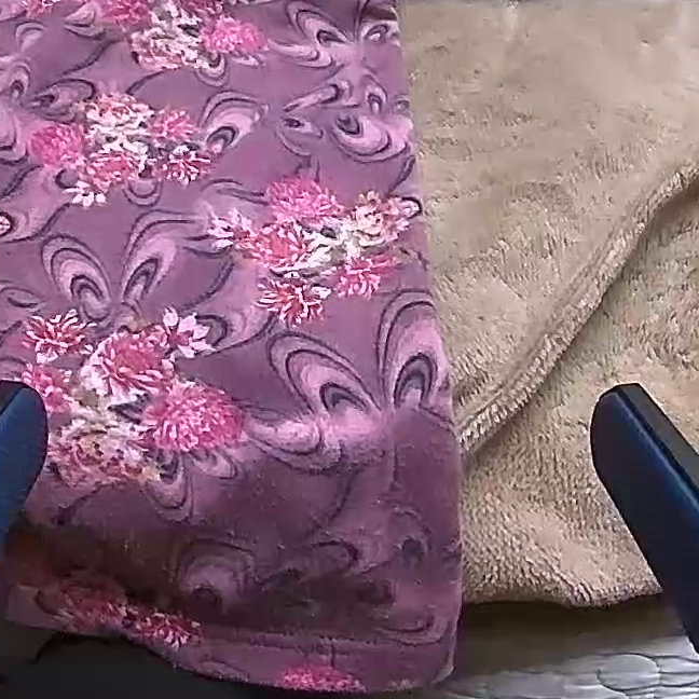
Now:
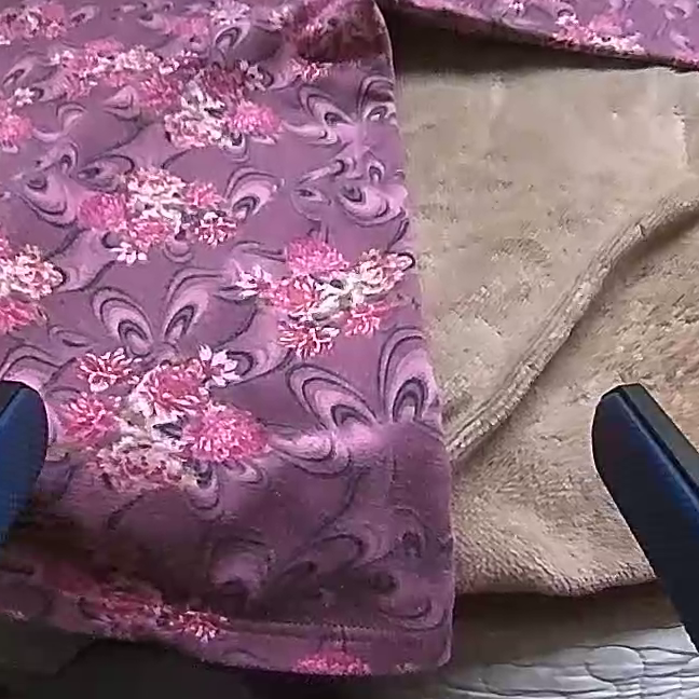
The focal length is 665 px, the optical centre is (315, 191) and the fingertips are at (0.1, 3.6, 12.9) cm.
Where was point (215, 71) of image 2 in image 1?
out of view
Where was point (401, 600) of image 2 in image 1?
[399, 613]
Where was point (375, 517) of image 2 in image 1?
[371, 521]
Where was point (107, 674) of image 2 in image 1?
[92, 666]
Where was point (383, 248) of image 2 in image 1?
[384, 190]
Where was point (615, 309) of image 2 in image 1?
[649, 270]
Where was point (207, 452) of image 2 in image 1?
[172, 440]
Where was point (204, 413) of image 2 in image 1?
[168, 392]
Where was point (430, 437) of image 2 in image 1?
[438, 427]
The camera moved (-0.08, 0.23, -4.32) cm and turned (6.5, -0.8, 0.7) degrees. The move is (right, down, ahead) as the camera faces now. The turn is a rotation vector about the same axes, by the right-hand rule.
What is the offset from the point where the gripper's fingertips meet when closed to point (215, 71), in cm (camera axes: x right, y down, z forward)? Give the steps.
Same point in image 1: out of view, so can't triangulate
Estimated depth ≈ 33.9 cm
Right of the camera = (x − centre x) × depth / focal length = (215 − 315) × 33.9 / 665 = -5.1 cm
Down from the camera = (y − centre y) × depth / focal length = (71 − 191) × 33.9 / 665 = -6.1 cm
From the fingertips = (right, down, depth) − fingertips = (-5.1, -6.1, 33.9) − (0.1, 3.6, 12.9) = (-5.2, -9.7, 21.0) cm
Between the fingers? no
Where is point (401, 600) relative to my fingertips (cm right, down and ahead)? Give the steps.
Same point in image 1: (399, 613)
Lens distortion: large, but it mostly cancels out here
Corrected for the turn = (399, 613) rotated by (-6.5, 0.8, -0.7) degrees = (422, 727)
Shift in y = 727 − 600 = 127 px
Pixels from centre = 727 − 191 = 536 px
Depth = (focal length × move down − pixels from centre × move ahead) / shift = (665 × 0.23 − 536 × (-4.32)) / 127 = (152.95 − (-2315.52)) / 127 = 2468.47 / 127 = 19.4 cm
Right of the camera ≈ 3.0 cm
Down from the camera ≈ 13.9 cm
From the fingertips = (right, down, depth) − fingertips = (3.0, 13.9, 19.4) − (0.1, 3.6, 12.9) = (2.9, 10.3, 6.5) cm
Between the fingers? no
